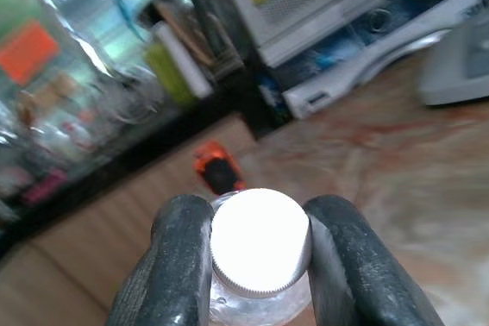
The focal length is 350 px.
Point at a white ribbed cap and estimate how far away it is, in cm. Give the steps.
Position in the image: (260, 243)
Edges: (260, 189), (260, 296)
Apparent span = 296 - 189 = 107 px
True span ~ 2.9 cm
Distance from the camera = focal length * true span / apparent span = 350 * 2.9 / 107 = 9.5 cm
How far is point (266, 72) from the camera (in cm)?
94.0
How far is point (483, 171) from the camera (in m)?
0.360
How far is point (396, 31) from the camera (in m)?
0.846
